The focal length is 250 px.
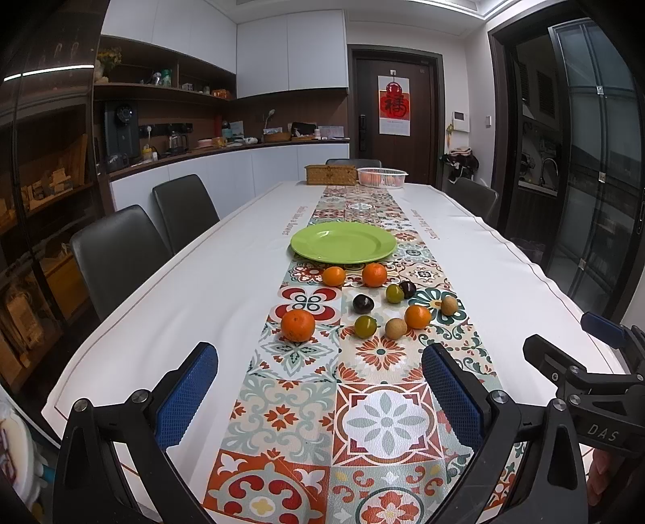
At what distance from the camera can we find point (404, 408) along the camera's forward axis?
0.674ft

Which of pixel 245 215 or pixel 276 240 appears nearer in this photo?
pixel 276 240

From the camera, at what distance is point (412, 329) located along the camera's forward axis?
303 mm

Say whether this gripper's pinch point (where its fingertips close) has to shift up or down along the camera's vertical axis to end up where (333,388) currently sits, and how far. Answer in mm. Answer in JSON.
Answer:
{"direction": "down", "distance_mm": 82}

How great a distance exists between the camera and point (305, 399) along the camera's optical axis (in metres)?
0.223

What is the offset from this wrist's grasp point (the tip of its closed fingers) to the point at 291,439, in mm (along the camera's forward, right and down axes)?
(53, -25, 112)

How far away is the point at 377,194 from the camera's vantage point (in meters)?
1.008

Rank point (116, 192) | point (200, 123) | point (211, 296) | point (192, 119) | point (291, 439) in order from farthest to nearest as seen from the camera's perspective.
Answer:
point (200, 123)
point (192, 119)
point (116, 192)
point (211, 296)
point (291, 439)

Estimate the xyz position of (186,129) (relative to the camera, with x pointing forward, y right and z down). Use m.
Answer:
(1.574, -1.102, -1.186)

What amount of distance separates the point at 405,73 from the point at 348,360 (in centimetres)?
283.8

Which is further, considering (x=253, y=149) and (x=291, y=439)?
(x=253, y=149)

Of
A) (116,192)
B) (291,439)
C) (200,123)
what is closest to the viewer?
(291,439)

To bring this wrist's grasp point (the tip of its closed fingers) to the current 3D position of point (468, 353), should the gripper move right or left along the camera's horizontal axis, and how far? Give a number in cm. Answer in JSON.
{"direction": "right", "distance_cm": 18.4}

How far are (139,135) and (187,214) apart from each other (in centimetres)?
76.4

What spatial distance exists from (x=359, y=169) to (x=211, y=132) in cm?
169.1

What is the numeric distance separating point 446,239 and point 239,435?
601mm

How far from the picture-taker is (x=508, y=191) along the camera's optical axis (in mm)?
1571

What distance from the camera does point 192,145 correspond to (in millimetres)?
1668

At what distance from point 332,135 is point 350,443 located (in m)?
2.428

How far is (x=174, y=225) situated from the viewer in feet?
3.284

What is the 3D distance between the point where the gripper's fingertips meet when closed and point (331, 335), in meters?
0.178

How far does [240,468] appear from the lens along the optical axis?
0.506 ft

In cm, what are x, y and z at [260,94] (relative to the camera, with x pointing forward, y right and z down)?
(176.4, -53.2, -161.2)

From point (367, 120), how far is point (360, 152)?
37.4 centimetres

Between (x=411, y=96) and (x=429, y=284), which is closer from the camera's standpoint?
(x=429, y=284)

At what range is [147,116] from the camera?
1123 millimetres

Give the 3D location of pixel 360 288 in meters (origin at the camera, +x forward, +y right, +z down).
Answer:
(0.392, 0.066, 0.023)
